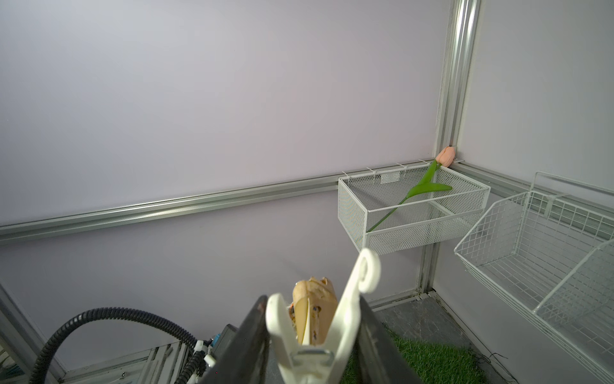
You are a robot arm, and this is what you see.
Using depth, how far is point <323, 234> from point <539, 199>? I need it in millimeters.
about 419 millimetres
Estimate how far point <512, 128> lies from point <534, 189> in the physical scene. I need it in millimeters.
about 115 millimetres
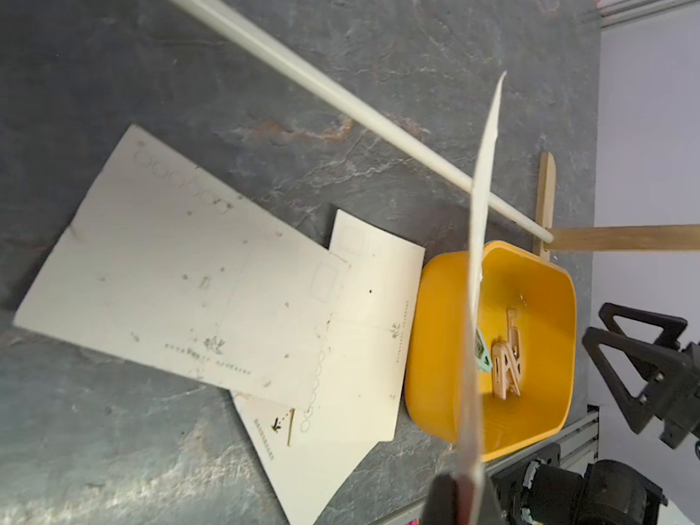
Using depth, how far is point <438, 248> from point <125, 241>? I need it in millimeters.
about 246 millimetres
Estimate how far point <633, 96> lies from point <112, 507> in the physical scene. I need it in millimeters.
about 896 millimetres
